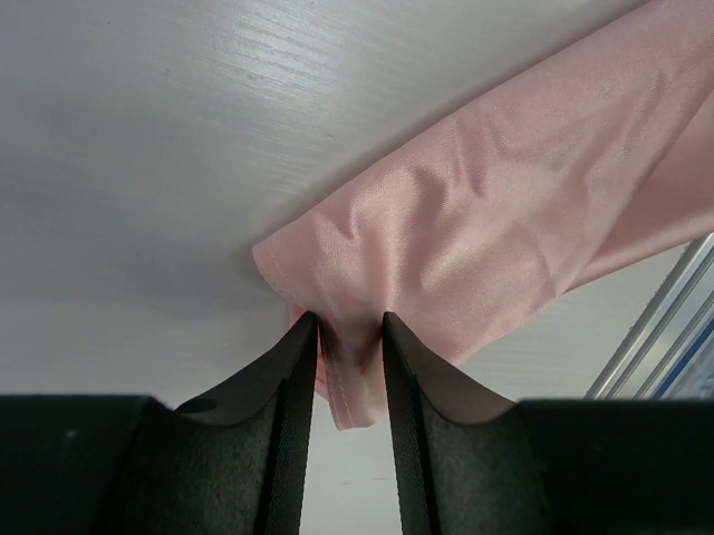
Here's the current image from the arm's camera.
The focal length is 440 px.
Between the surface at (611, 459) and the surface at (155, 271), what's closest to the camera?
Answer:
The surface at (611, 459).
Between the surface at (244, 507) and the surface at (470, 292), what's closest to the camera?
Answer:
The surface at (244, 507).
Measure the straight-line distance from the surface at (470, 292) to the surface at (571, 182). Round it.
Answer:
Approx. 6 centimetres.
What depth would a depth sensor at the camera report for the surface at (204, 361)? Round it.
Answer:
Approx. 16 centimetres.
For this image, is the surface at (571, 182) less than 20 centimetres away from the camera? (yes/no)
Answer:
Yes.
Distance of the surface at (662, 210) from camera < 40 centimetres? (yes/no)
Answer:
Yes.
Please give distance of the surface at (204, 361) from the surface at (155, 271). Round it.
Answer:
Approx. 4 centimetres.
